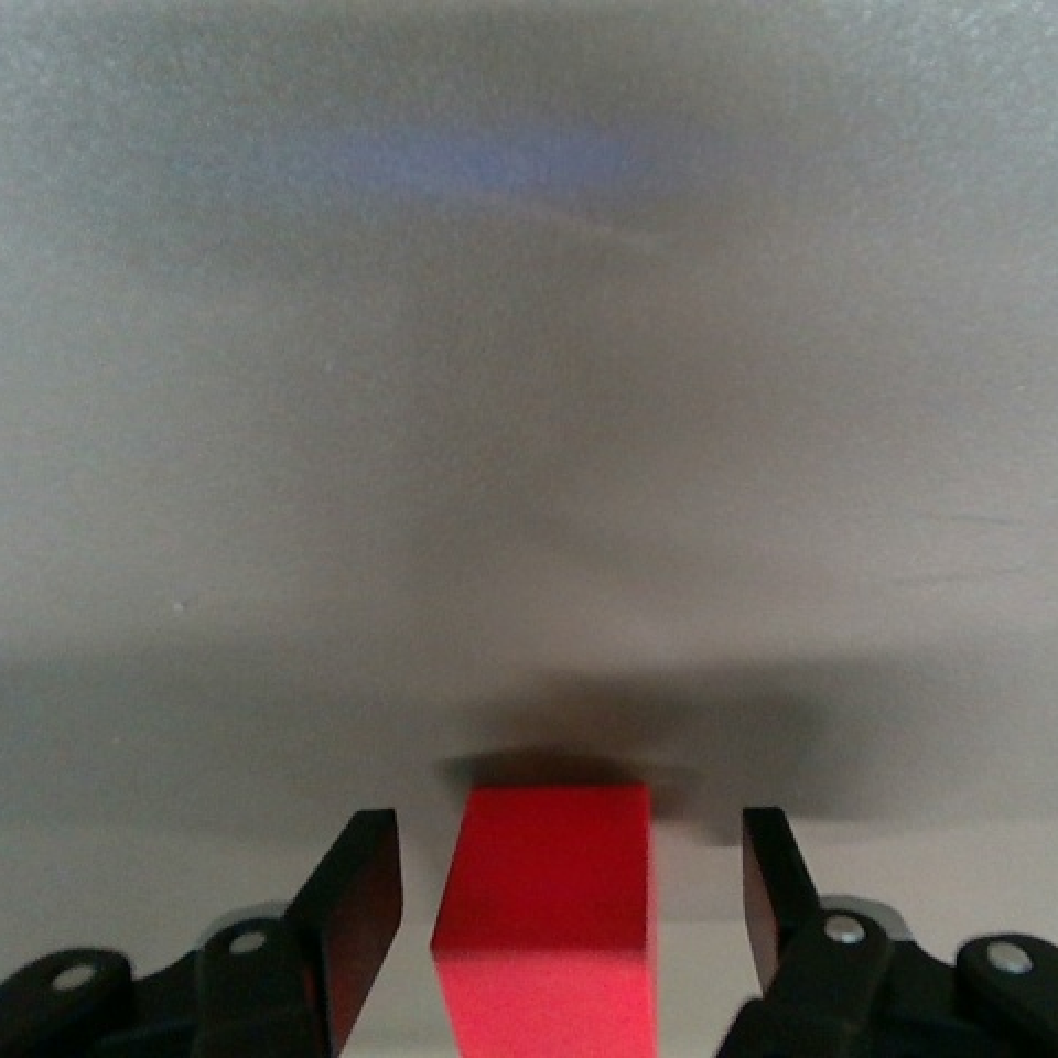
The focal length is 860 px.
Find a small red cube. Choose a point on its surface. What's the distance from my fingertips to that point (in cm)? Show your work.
Where the fingertips would meet: pixel (570, 843), depth ≈ 16.4 cm
Small red cube: pixel (543, 918), depth ≈ 13.8 cm
Ahead = object depth − fingertip depth = 13.8 − 16.4 = -2.6 cm
Right of the fingertips ≈ -0.3 cm
Down from the fingertips ≈ 0.3 cm
Distance = √(ahead² + right² + down²) = √((-2.6)² + (-0.3)² + 0.3²) = 2.6 cm
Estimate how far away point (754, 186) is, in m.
0.110
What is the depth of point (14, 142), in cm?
11.0
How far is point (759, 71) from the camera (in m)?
0.103
